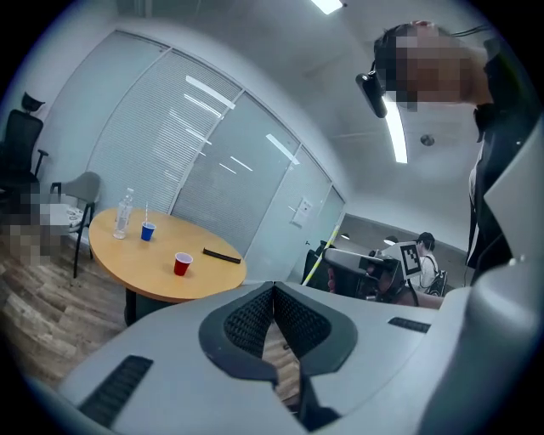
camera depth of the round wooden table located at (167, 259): 19.0 in
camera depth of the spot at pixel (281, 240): 82.2 in
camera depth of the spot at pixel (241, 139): 53.9 in
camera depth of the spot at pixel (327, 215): 103.7 in
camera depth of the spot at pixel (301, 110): 67.0 in
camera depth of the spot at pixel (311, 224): 94.5 in
